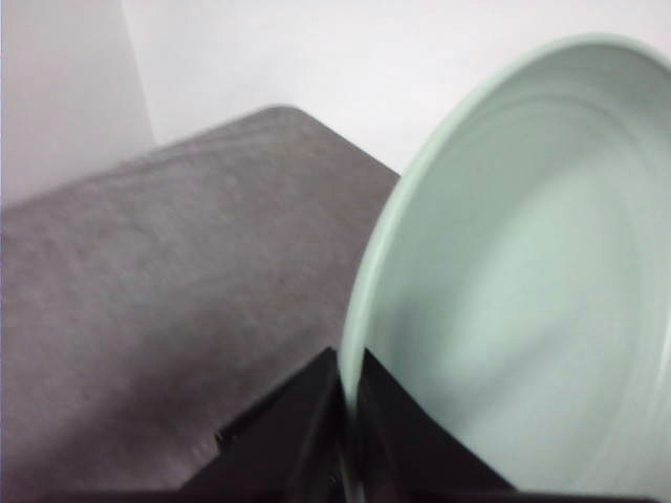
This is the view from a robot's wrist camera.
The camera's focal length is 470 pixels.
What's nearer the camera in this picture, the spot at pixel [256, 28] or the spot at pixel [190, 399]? The spot at pixel [190, 399] is closest.
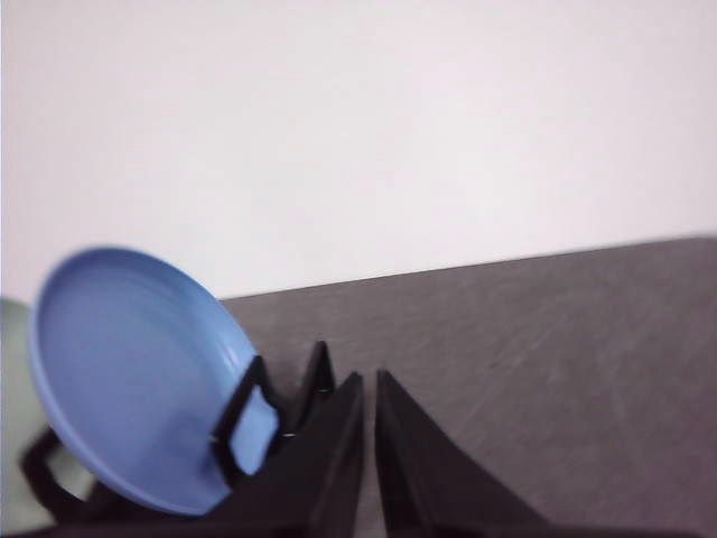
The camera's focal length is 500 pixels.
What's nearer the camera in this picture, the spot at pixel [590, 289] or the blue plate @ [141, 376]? The blue plate @ [141, 376] is closest.
